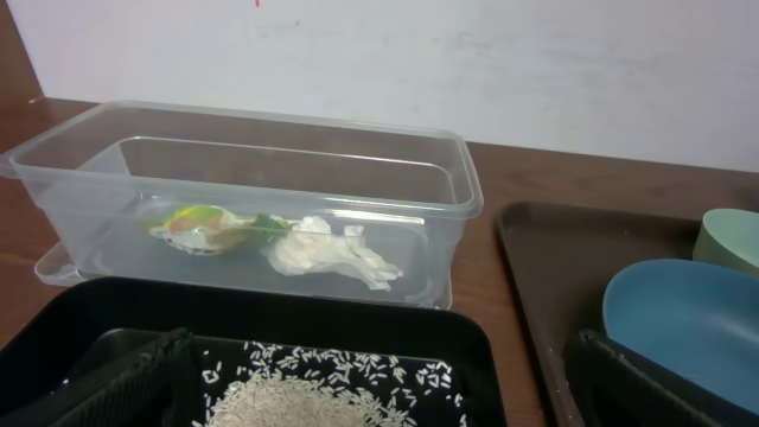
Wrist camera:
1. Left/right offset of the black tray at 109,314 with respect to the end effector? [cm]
Left by 18 centimeters.
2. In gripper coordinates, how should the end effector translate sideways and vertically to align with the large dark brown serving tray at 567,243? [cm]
Right by 19 centimeters, down by 13 centimeters.
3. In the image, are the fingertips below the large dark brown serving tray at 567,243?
Yes.
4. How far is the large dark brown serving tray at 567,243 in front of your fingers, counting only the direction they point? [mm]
266 millimeters.
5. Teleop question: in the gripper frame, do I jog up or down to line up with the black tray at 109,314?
Down.
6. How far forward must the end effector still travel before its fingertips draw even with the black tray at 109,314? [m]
0.13 meters.
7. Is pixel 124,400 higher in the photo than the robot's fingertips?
No.
